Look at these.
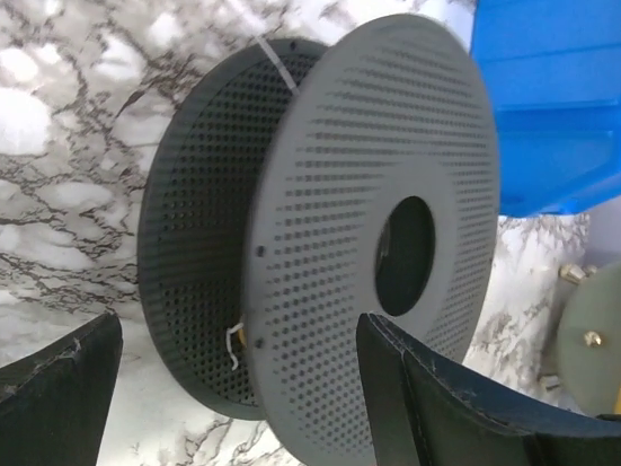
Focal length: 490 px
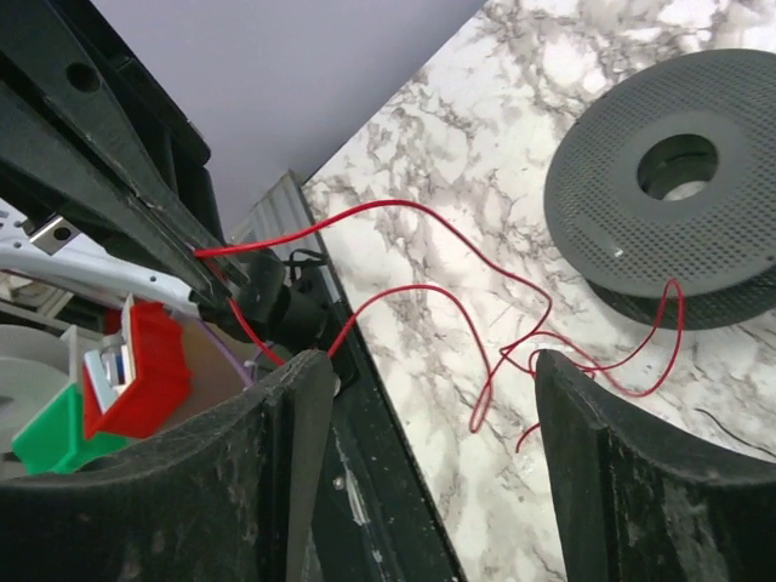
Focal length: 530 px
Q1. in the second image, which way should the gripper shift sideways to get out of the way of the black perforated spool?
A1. left

